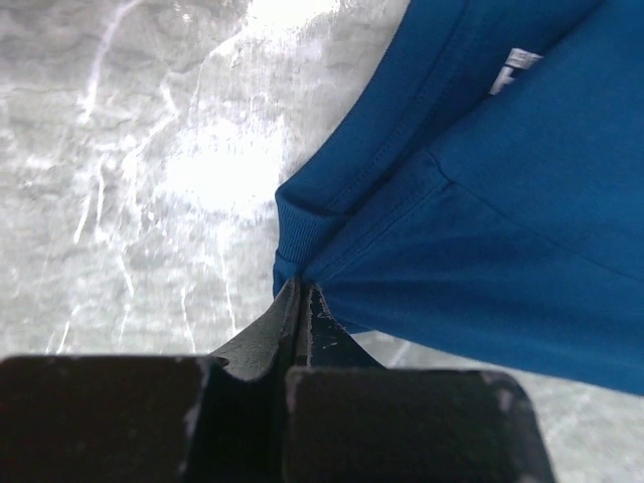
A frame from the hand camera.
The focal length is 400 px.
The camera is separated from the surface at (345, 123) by 15 cm.
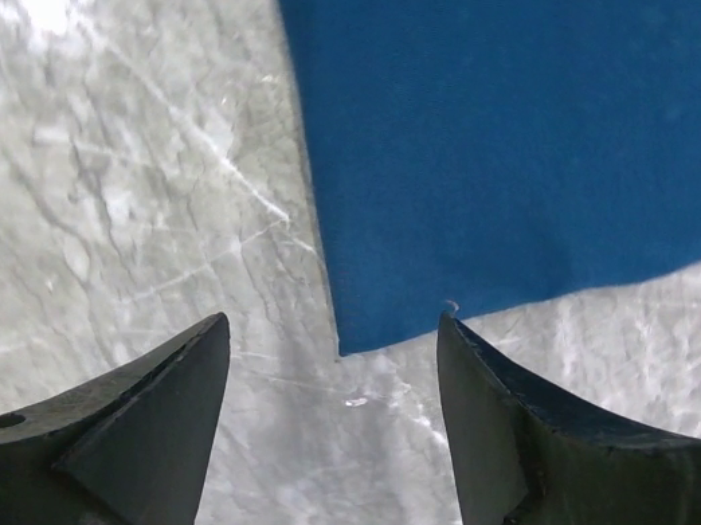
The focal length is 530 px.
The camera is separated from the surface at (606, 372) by 24 cm.
